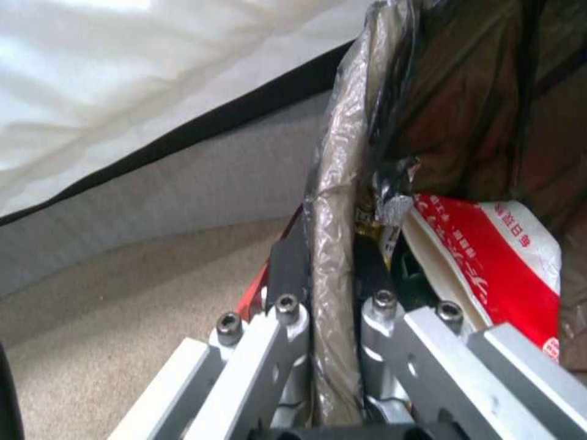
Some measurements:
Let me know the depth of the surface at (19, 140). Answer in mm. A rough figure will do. around 239mm
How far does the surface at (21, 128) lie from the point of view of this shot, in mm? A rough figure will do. around 234mm
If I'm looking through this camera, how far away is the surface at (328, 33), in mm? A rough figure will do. around 279mm
